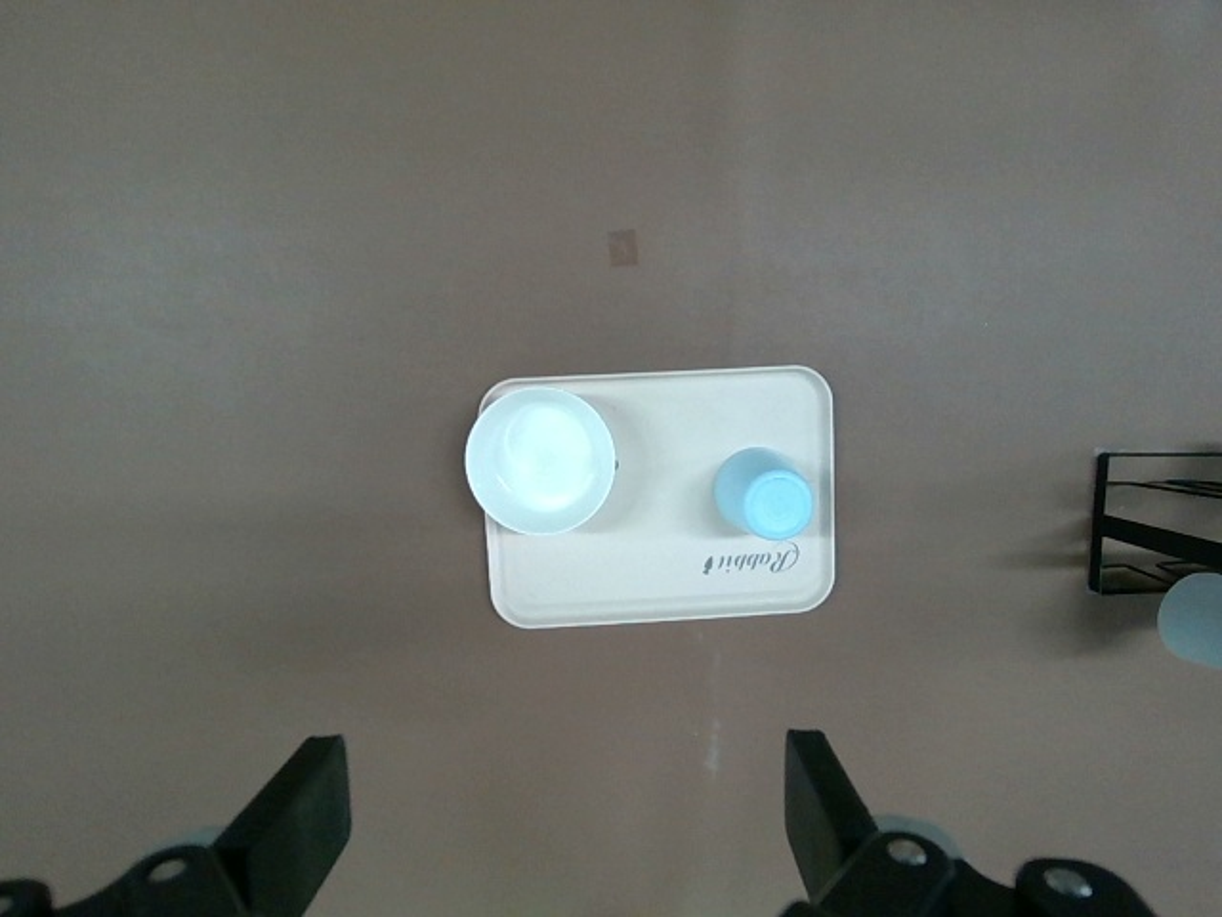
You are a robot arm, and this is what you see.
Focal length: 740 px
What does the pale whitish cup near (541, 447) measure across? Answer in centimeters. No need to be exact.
Somewhere near 12 cm.
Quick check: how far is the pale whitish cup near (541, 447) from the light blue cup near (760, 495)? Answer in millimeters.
Around 188 mm.
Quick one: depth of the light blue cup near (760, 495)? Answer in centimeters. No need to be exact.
About 57 cm.
